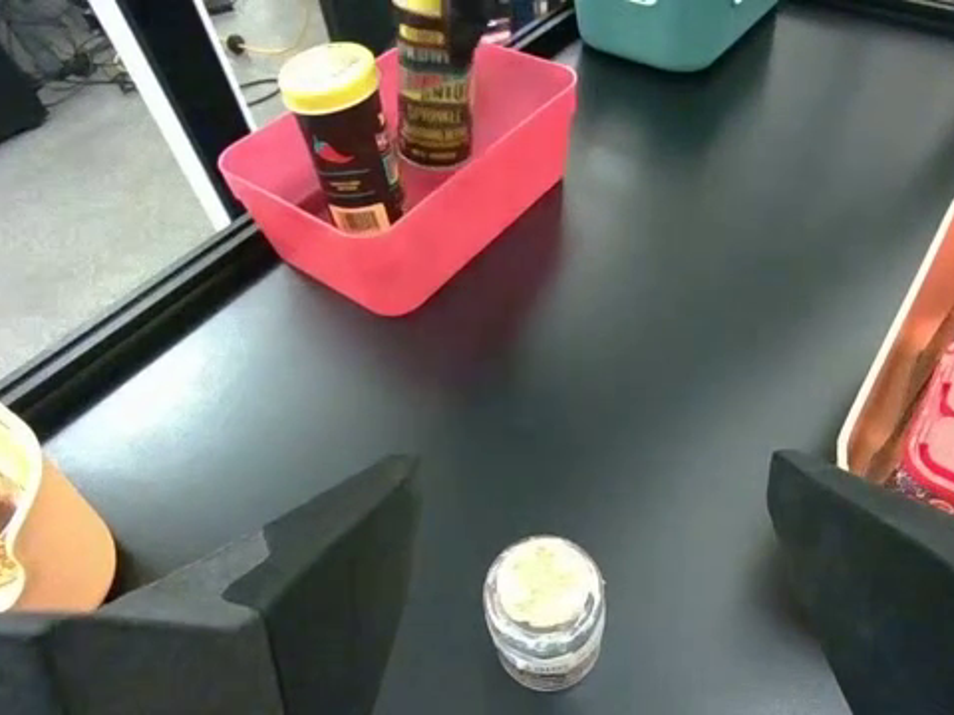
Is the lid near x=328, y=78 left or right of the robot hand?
left
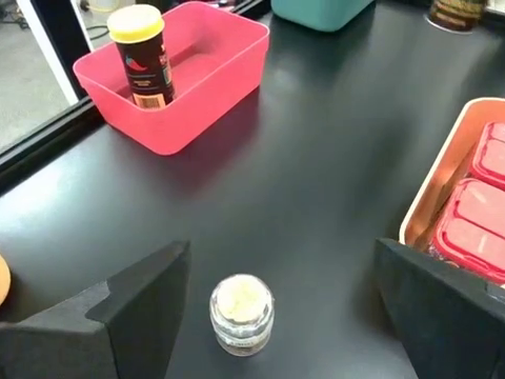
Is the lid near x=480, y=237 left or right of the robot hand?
right
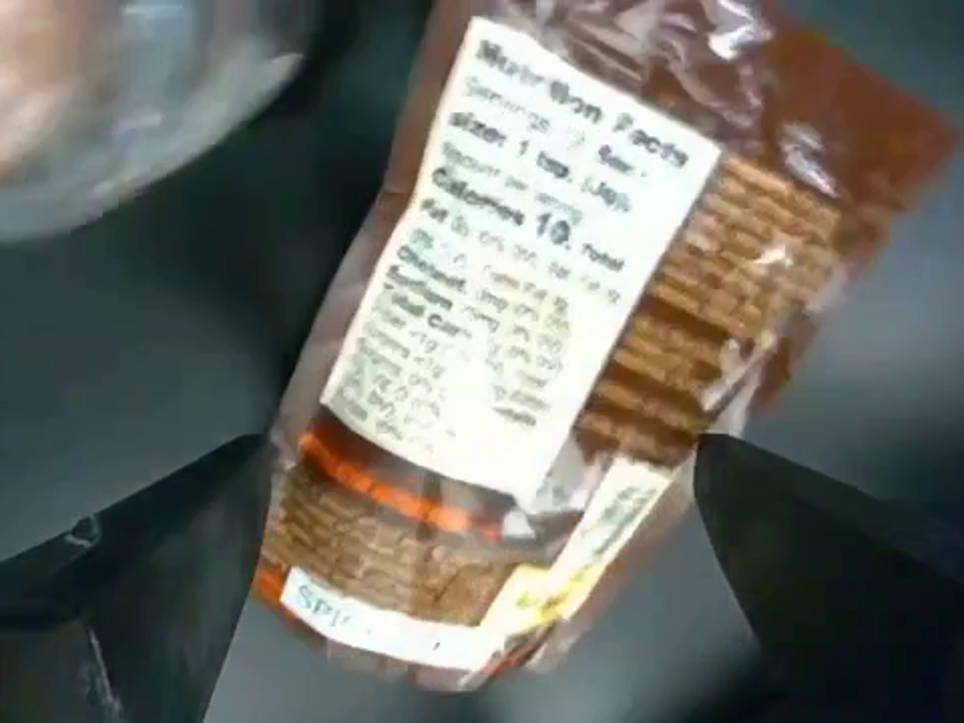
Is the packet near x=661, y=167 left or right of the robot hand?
right
